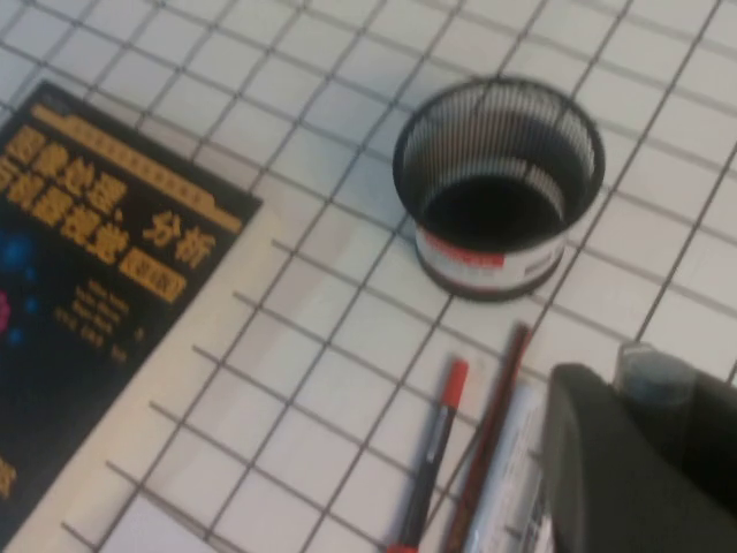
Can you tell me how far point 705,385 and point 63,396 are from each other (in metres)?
0.346

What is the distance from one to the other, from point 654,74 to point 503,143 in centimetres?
12.8

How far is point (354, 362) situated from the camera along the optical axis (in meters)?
0.394

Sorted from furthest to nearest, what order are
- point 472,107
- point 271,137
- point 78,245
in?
point 271,137, point 78,245, point 472,107

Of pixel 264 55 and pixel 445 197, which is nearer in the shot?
pixel 445 197

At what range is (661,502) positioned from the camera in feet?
0.201

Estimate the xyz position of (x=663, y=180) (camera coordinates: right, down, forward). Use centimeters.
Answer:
(17.6, -6.0, 40.6)

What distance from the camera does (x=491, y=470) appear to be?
0.352m

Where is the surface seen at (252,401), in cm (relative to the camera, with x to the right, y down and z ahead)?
(-6.0, 6.7, 39.6)

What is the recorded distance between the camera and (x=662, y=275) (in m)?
0.385

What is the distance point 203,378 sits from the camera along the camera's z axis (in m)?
0.405

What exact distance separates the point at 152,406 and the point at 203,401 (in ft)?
0.096

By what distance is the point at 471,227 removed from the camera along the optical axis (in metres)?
0.388

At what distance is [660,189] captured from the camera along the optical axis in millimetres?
404

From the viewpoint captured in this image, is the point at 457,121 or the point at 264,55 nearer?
the point at 457,121

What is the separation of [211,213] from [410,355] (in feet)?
0.464

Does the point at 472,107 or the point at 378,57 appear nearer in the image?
the point at 472,107

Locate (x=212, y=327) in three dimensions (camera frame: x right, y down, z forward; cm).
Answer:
(-8.7, 2.6, 41.5)

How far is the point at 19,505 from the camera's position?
35.8 cm

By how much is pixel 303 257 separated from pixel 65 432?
0.532 ft

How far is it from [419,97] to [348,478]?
0.243 metres

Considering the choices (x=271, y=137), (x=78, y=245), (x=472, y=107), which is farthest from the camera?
(x=271, y=137)

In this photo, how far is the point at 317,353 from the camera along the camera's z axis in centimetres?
40.0
